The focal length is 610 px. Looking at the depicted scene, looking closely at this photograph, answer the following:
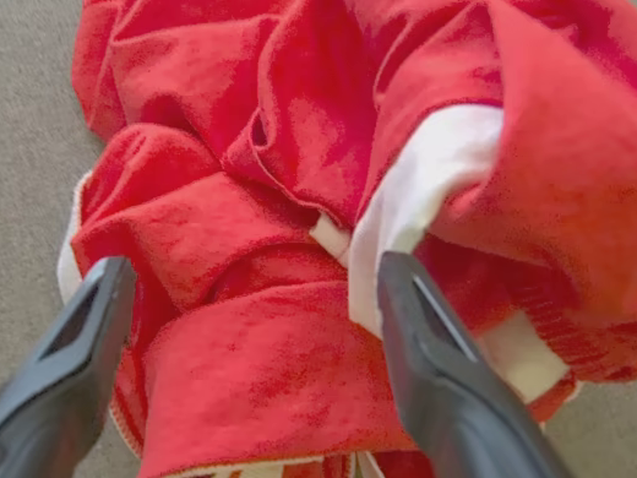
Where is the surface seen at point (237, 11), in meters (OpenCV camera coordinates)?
(-0.034, -0.096, 0.246)

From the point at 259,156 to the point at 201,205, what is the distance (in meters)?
0.03

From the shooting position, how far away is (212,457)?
159mm

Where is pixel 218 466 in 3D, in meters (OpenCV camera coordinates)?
(-0.026, 0.058, 0.161)

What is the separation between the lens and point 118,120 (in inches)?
9.56

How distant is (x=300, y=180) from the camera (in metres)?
0.20

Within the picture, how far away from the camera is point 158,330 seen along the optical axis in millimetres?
187

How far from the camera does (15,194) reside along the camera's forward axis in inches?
9.40

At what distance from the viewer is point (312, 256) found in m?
0.20

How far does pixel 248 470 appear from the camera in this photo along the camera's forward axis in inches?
6.76

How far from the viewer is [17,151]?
244 mm

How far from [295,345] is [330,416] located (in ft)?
0.07

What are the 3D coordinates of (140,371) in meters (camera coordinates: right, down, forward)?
(-0.053, 0.040, 0.182)

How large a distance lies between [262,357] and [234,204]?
0.05 m

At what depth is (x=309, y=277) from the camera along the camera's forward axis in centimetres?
19.0
